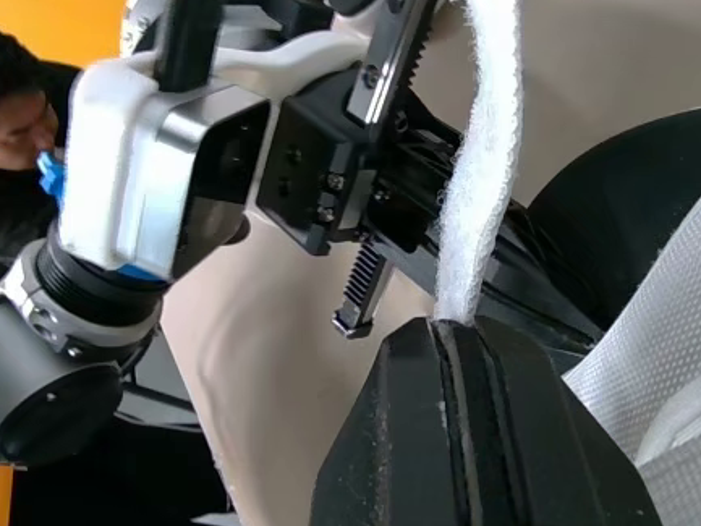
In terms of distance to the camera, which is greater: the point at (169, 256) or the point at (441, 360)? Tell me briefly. My answer is the point at (169, 256).
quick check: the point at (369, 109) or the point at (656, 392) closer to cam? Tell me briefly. The point at (656, 392), by the look of it.
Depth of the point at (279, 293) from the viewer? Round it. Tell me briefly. The depth is 14 in.
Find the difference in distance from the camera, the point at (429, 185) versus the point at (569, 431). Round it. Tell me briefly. Around 4 in deeper.
